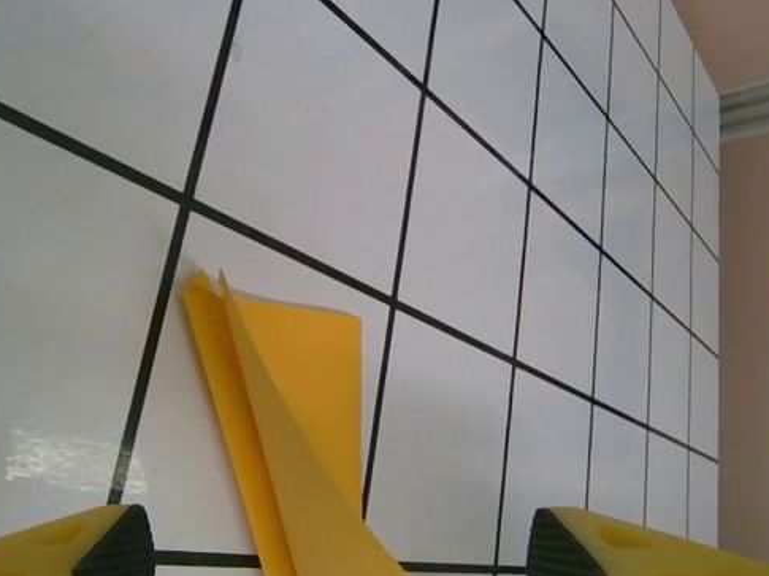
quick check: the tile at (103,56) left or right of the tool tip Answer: Left.
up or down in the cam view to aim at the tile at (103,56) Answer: Up.
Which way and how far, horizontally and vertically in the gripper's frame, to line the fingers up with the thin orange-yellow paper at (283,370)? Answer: Left 1.8 centimetres, then down 3.9 centimetres.
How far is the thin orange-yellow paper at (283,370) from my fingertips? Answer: About 11.6 centimetres.
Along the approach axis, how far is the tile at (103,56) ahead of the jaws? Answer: About 11.4 centimetres.
